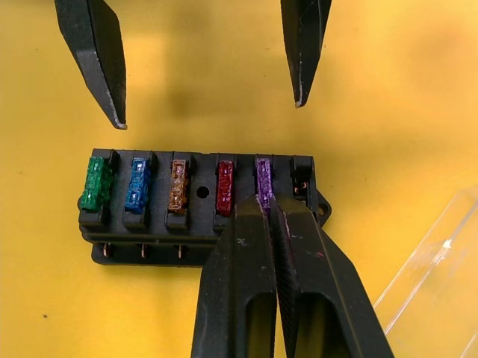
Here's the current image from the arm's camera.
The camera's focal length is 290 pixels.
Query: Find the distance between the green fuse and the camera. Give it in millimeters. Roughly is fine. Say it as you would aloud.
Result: One hundred two millimetres.
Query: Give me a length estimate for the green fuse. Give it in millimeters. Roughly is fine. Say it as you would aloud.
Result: Nineteen millimetres.
